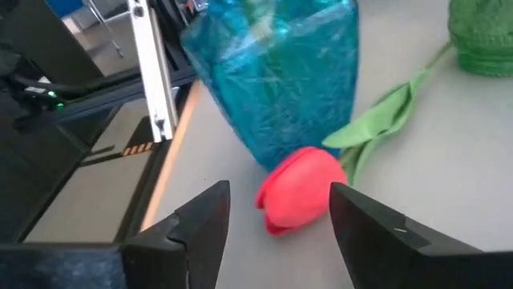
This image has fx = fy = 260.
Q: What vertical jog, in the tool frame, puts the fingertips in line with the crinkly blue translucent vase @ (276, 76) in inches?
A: up by 1.8
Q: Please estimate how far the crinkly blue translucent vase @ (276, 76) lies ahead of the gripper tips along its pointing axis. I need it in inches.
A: 0.4
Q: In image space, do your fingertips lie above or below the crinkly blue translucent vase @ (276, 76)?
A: below
